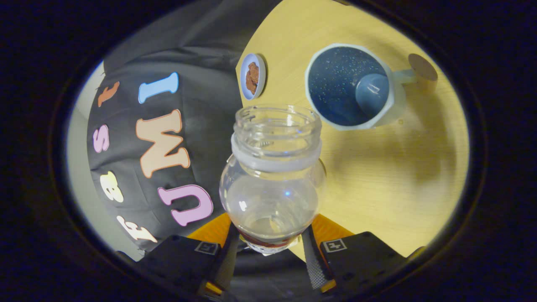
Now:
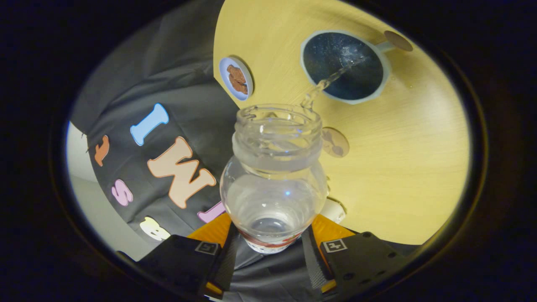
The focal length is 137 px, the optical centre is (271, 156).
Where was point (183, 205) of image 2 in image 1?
[148, 175]
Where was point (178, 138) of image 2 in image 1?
[175, 111]
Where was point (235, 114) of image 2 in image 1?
[235, 112]
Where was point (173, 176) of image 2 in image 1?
[152, 143]
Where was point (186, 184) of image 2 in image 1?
[161, 156]
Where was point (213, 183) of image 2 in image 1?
[186, 165]
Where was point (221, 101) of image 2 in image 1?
[230, 93]
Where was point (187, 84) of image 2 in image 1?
[209, 66]
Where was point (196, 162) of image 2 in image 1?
[180, 139]
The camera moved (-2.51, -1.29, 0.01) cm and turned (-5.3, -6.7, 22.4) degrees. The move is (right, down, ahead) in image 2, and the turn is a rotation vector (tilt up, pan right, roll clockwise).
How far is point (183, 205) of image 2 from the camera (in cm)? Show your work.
Same point in image 1: (148, 175)
Lens distortion: too large to triangulate
Depth by eye ≈ 58.0 cm
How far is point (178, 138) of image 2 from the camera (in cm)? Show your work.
Same point in image 1: (175, 111)
Lens distortion: too large to triangulate
Depth by eye ≈ 58.1 cm
